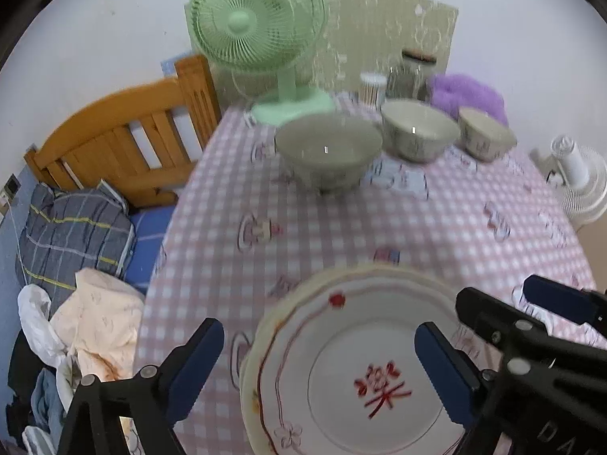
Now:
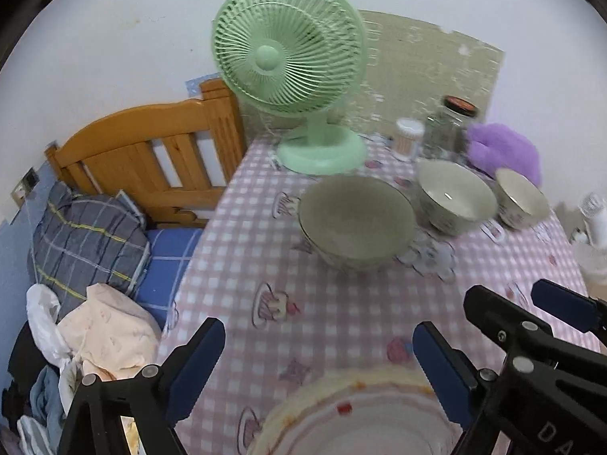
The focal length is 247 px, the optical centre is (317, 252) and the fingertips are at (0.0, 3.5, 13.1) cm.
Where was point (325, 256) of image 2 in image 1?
[305, 174]
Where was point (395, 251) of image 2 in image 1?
[370, 169]
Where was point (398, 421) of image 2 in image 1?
[395, 317]
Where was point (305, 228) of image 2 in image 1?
[283, 153]
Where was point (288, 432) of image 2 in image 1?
[280, 333]
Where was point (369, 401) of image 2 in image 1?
[360, 291]
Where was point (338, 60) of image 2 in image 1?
[303, 19]
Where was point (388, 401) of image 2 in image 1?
[380, 289]
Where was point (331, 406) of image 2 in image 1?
[323, 298]
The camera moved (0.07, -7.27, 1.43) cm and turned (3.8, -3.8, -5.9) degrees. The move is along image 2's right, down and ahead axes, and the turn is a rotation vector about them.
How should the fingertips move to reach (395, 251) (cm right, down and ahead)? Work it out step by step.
Match in image 1: (370, 169)
Lens distortion: too large to triangulate
Estimated depth ≈ 22.5 cm
Right of the camera ≈ 7.4 cm
Down from the camera ≈ 0.0 cm
Offset = (right, down, depth) - fingertips = (7.4, 0.0, 22.5) - (0.0, 3.5, 13.1) = (7.4, -3.5, 9.4) cm
Would the fingertips close on that exact spot? no
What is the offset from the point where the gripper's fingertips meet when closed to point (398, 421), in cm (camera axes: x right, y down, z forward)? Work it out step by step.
Match in image 1: (395, 317)
Lens distortion: too large to triangulate
Estimated depth ≈ 16.6 cm
Right of the camera ≈ 6.9 cm
Down from the camera ≈ 14.5 cm
Offset = (right, down, depth) - fingertips = (6.9, 14.5, 16.6) - (0.0, 3.5, 13.1) = (6.9, 11.0, 3.5) cm
Would the fingertips close on that exact spot? no
